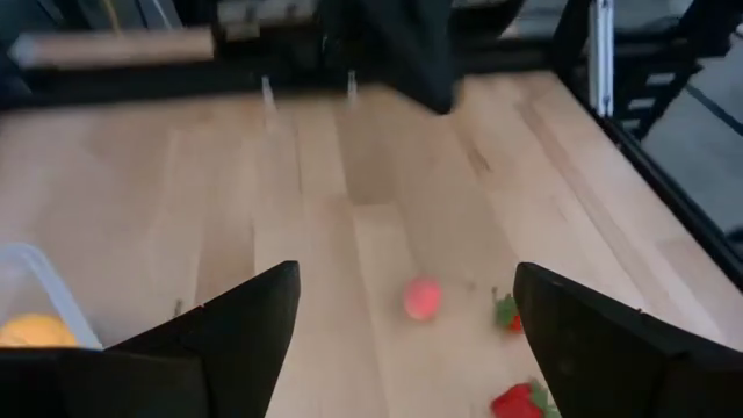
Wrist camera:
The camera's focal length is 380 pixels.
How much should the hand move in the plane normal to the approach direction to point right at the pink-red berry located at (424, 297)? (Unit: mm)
The gripper should go 28 millimetres right and 109 millimetres down.
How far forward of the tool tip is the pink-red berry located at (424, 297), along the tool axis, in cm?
I'd say 15.9 centimetres.
